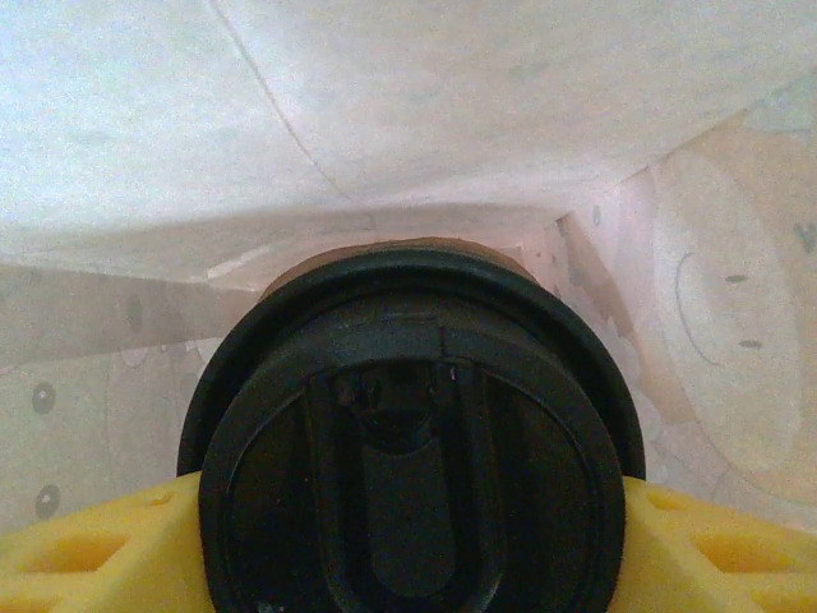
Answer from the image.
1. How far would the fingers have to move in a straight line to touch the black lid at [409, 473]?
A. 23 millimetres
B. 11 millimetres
A. 23 millimetres
